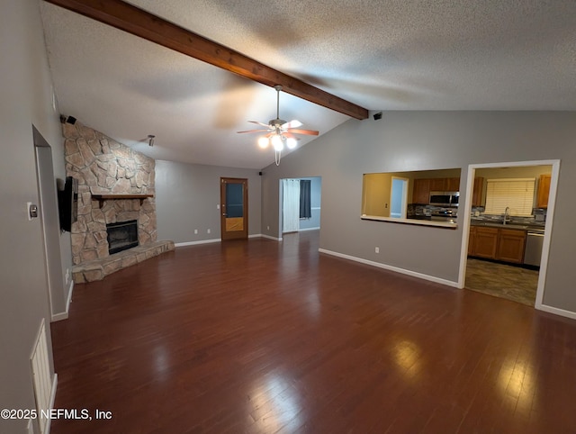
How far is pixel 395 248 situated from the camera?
4.84 meters

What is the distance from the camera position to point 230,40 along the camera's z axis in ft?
8.41

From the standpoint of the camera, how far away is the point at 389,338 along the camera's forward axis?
262 centimetres

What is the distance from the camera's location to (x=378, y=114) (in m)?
4.82

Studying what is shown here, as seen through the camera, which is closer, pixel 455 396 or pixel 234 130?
pixel 455 396

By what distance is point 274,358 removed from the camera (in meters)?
2.28

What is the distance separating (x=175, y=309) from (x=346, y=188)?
4126mm

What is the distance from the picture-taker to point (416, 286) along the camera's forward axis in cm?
408

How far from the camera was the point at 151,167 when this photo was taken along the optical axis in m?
6.11

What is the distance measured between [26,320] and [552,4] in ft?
10.9

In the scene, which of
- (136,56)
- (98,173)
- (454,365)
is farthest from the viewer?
(98,173)

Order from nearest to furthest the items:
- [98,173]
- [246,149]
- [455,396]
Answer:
[455,396], [98,173], [246,149]

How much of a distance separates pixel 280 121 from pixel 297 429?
138 inches

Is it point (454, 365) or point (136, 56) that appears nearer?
point (454, 365)

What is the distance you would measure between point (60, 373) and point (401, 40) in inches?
155

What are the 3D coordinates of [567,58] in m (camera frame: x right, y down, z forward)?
(2.06, -1.16, 1.81)

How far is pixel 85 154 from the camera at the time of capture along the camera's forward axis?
4.47 metres

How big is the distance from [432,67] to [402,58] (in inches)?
12.8

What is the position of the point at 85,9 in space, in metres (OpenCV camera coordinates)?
(-1.66, -1.70, 2.01)

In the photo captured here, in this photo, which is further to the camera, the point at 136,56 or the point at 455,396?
the point at 136,56

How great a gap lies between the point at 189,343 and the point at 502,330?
3464 mm

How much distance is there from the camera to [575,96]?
2484 mm

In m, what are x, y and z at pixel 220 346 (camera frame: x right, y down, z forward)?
(-0.68, 1.29, 2.45)
